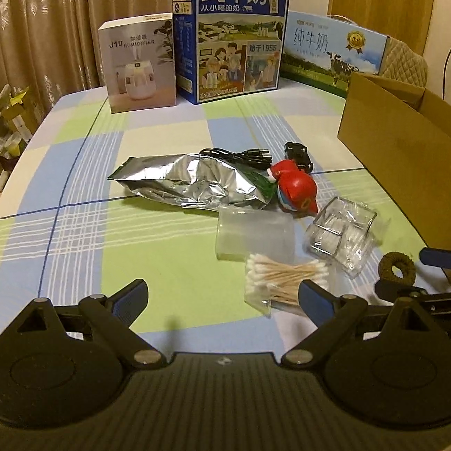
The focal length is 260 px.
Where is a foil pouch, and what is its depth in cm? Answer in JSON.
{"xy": [189, 180], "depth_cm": 27.7}
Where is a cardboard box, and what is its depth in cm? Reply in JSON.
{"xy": [441, 169], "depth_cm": 21.2}
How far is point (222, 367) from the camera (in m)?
0.056
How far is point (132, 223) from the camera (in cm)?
27.0
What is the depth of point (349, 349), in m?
0.059
